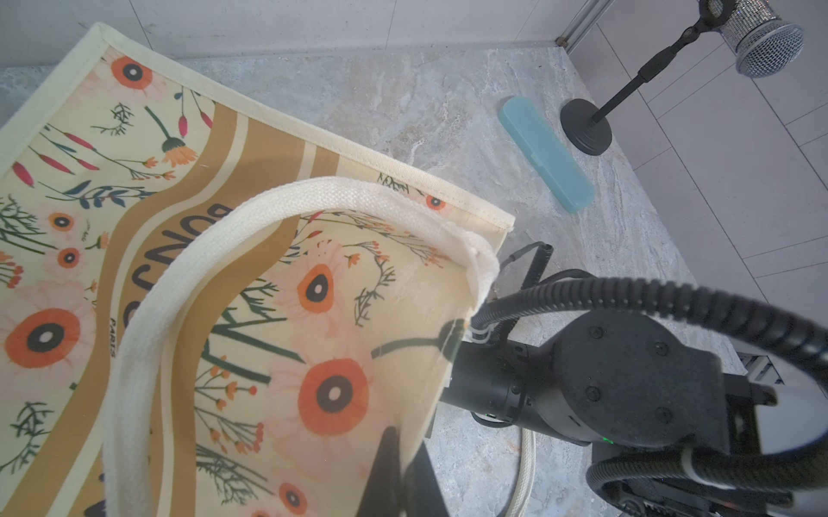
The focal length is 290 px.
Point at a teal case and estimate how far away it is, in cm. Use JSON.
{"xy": [524, 123], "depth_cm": 50.5}
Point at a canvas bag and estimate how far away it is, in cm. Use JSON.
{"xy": [136, 157], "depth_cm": 25.6}
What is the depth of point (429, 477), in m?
0.072
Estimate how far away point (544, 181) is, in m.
0.496
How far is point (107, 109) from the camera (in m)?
0.257
